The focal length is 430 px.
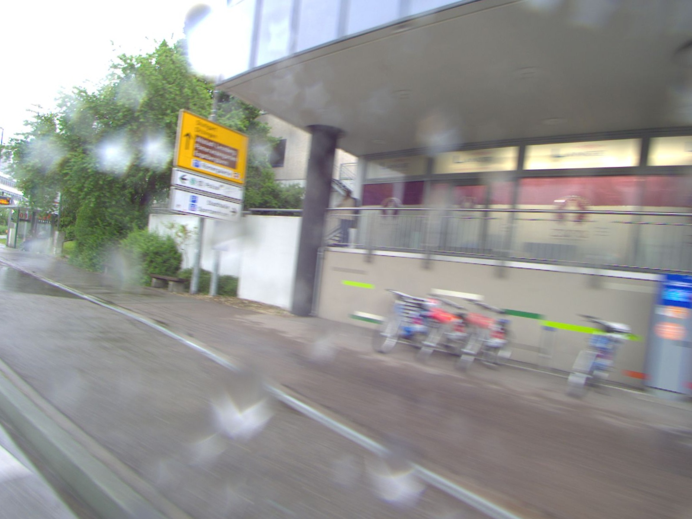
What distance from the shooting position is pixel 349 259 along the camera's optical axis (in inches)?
435

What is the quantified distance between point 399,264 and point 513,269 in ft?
8.40

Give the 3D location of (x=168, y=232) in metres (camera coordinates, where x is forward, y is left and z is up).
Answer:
(17.11, 7.16, 1.02)

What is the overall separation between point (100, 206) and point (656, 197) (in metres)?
20.2

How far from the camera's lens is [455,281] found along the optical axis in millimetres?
9163

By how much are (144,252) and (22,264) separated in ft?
22.3

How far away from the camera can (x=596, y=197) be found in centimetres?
975

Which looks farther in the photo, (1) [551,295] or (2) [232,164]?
(2) [232,164]

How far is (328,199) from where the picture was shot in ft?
38.4

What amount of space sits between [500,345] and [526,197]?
455cm

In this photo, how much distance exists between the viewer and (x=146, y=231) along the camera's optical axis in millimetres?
15903

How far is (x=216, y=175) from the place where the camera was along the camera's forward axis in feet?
43.0

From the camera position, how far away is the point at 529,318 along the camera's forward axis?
325 inches

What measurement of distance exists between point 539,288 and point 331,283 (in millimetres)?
5177

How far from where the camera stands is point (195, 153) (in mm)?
12526

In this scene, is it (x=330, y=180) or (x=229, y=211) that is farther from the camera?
(x=229, y=211)

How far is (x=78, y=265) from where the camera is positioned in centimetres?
1873

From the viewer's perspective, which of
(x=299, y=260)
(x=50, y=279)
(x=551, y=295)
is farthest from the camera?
(x=50, y=279)

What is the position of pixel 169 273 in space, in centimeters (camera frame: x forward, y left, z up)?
(1618, 676, -54)

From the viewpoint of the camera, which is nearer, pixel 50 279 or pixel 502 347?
pixel 502 347

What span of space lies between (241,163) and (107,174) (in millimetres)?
7704

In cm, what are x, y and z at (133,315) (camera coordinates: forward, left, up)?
(918, 463, -117)

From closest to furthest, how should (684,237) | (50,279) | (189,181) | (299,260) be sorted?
(684,237), (299,260), (189,181), (50,279)
